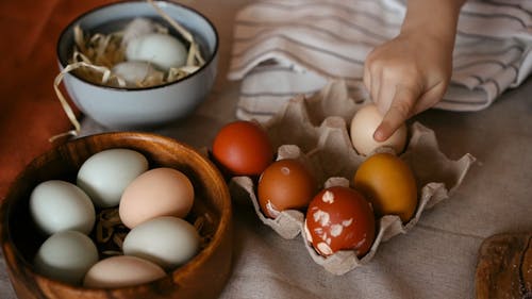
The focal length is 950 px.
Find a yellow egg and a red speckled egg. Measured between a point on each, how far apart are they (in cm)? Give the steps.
Yellow egg: at (387, 185), depth ≈ 69.3 cm
Red speckled egg: at (339, 221), depth ≈ 66.0 cm
Difference across the image ≈ 4.4 cm
Depth difference = 69.3 − 66.0 = 3.3 cm
Total distance = √(difference across the image² + depth difference²) = √(4.4² + 3.3²) = 5.5 cm
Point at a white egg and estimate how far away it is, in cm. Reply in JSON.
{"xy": [121, 272], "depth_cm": 62.2}
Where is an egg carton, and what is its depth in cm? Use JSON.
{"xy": [342, 162], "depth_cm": 76.8}
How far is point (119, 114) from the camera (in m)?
0.779
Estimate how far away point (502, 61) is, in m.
0.879
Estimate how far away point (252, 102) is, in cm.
85.9
